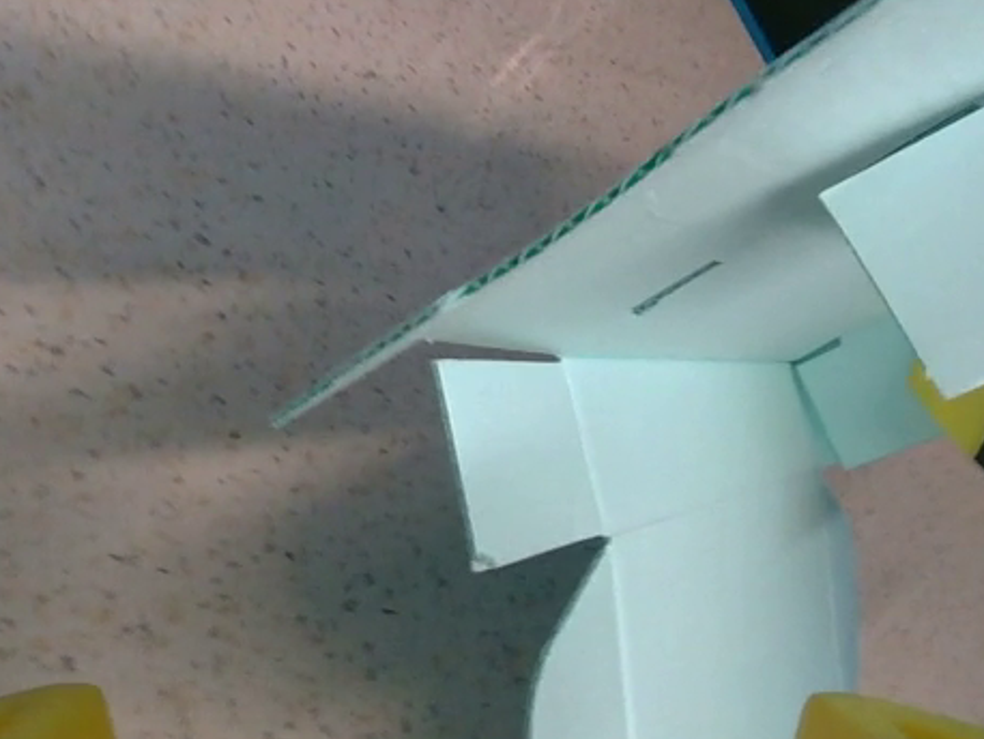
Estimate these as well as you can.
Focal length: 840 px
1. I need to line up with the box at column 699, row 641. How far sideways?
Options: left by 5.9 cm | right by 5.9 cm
right by 5.9 cm
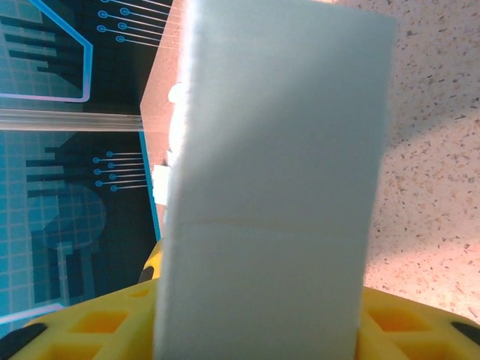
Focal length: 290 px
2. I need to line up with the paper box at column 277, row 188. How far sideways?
right by 0.6 cm
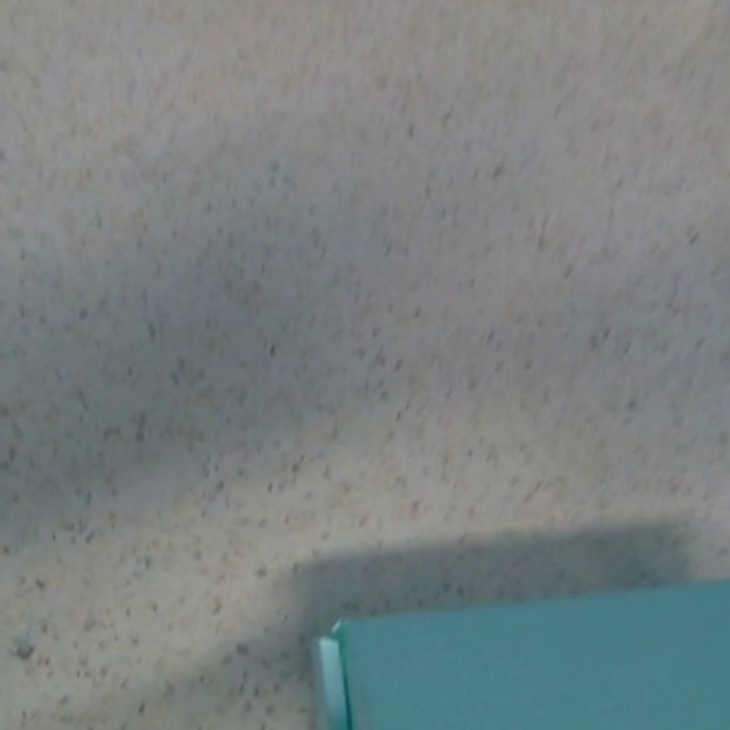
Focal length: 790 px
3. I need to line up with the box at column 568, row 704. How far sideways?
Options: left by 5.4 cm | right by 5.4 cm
right by 5.4 cm
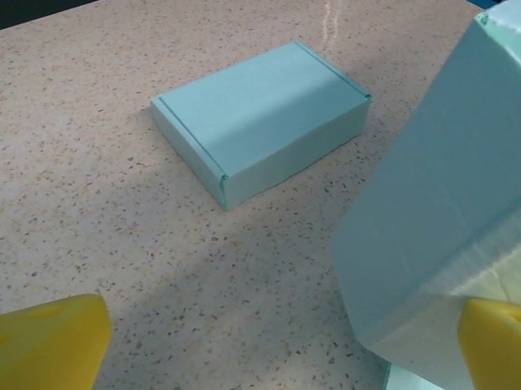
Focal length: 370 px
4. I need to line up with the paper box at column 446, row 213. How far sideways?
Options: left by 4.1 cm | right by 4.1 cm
right by 4.1 cm
